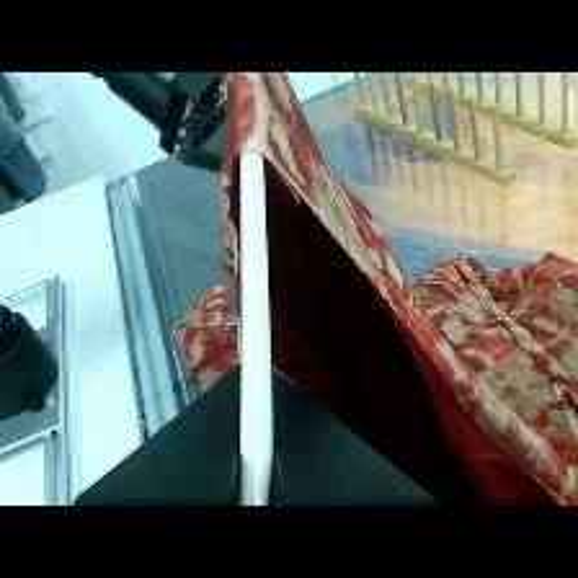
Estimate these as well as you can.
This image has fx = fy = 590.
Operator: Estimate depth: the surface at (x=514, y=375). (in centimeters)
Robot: Roughly 45.4 cm.
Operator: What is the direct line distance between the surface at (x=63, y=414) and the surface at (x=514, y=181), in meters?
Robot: Roughly 0.600 m.
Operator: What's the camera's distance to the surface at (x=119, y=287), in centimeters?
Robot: Roughly 81.8 cm.
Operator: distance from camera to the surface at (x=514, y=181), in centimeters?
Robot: Roughly 72.8 cm.
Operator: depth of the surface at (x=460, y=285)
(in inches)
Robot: Roughly 21.5 in.
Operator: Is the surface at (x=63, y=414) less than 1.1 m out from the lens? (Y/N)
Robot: Y.
